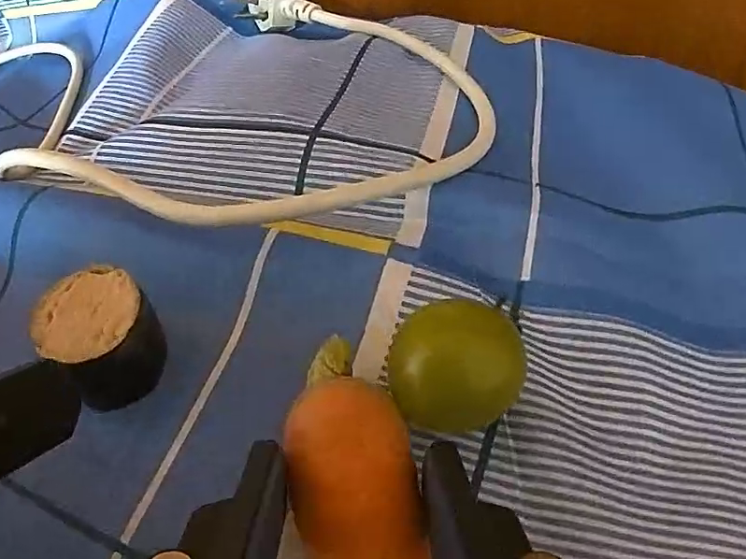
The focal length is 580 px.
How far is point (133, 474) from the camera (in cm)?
13.9
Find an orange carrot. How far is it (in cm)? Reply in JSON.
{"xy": [371, 549], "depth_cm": 10.1}
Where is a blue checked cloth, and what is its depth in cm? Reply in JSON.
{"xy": [694, 250], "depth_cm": 16.2}
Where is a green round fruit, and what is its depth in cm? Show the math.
Location: (457, 366)
Opposite edges: (389, 350), (523, 384)
Span in the image = sqrt((523 - 389)^2 + (384 - 350)^2) = 138 px
Real span: about 3.1 cm
Depth = focal length * real span / span in the image = 580 * 3.1 / 138 = 13.0 cm
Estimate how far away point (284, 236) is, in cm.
17.5
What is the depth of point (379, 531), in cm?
10.2
